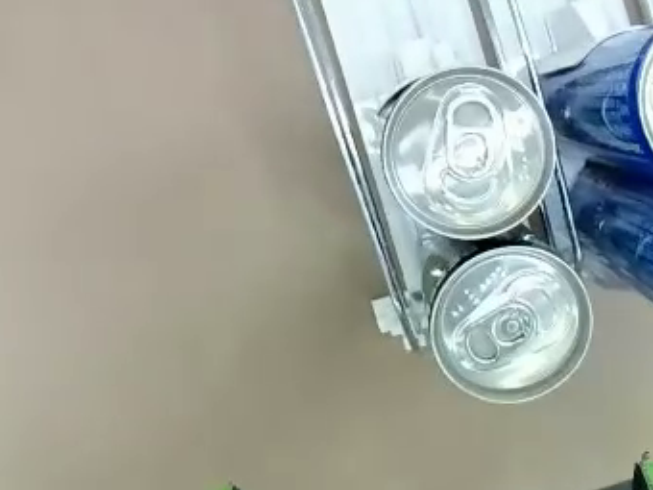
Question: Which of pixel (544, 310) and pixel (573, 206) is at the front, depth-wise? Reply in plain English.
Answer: Pixel (544, 310) is the nearer one.

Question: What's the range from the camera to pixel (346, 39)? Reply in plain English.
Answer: That's 316mm.

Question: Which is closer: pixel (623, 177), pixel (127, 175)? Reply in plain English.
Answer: Pixel (623, 177), by the look of it.

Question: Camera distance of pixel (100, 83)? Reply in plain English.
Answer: It's 333mm away.

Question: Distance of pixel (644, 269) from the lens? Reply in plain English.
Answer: It's roughly 219mm from the lens.

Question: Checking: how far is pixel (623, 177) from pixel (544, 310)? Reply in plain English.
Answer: approx 87mm

